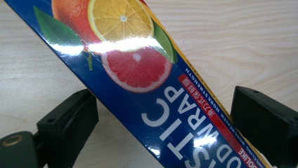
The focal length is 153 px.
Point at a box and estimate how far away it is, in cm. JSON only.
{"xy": [141, 70], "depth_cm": 7.7}
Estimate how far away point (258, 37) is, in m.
0.184
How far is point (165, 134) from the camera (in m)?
0.078
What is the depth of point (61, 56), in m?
0.071
